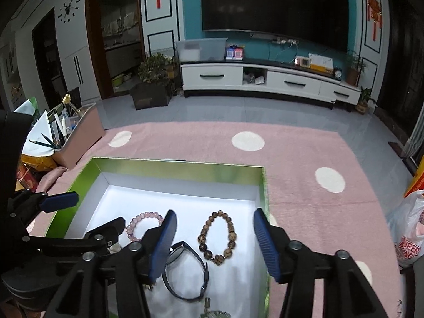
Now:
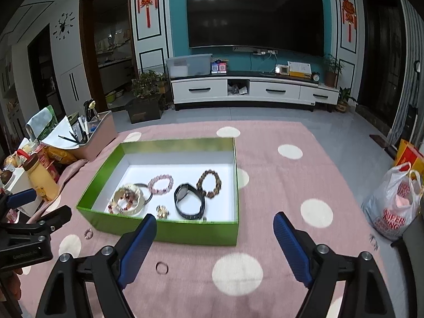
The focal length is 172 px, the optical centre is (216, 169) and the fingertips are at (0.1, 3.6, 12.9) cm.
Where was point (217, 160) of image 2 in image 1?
[234, 195]
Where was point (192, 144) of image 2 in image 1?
[199, 168]
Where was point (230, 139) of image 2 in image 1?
[257, 167]
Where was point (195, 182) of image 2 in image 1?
[197, 233]
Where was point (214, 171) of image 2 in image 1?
[226, 214]
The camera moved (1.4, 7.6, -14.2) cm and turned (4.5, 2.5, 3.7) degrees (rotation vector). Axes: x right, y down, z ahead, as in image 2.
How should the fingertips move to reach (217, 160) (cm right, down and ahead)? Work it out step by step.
In image 1: (234, 195)
Lens distortion: small
Corrected for the turn = (234, 195) rotated by (-4.5, -2.5, -3.7) degrees = (229, 208)
Shift in y = 208 - 160 = 48 px
Pixels from centre = 208 - 169 = 39 px
Depth = (focal length * move down - pixels from centre * move ahead) / shift = (172 * 7.6 - 39 * (-14.2)) / 48 = (1307.2 - (-553.8)) / 48 = 1861 / 48 = 38.8 cm
Right of the camera = (x - centre x) * depth / focal length = (217 - 216) * 38.8 / 172 = 0.2 cm
Down from the camera = (y - centre y) * depth / focal length = (160 - 169) * 38.8 / 172 = -2.0 cm
Offset = (right, down, depth) - fingertips = (0.2, -2.0, 38.8) - (0.1, 3.6, 12.9) = (0.1, -5.6, 25.9) cm
Between the fingers? no
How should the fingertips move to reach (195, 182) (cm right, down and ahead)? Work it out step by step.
In image 1: (197, 233)
Lens distortion: small
Corrected for the turn = (197, 233) rotated by (-4.5, -2.5, -3.7) degrees = (193, 251)
Shift in y = 251 - 182 = 69 px
Pixels from centre = 251 - 169 = 82 px
Depth = (focal length * move down - pixels from centre * move ahead) / shift = (172 * 7.6 - 82 * (-14.2)) / 69 = (1307.2 - (-1164.4)) / 69 = 2471.6 / 69 = 35.8 cm
Right of the camera = (x - centre x) * depth / focal length = (195 - 216) * 35.8 / 172 = -4.4 cm
Down from the camera = (y - centre y) * depth / focal length = (182 - 169) * 35.8 / 172 = 2.7 cm
Offset = (right, down, depth) - fingertips = (-4.4, 2.7, 35.8) - (0.1, 3.6, 12.9) = (-4.5, -0.9, 22.9) cm
Between the fingers? no
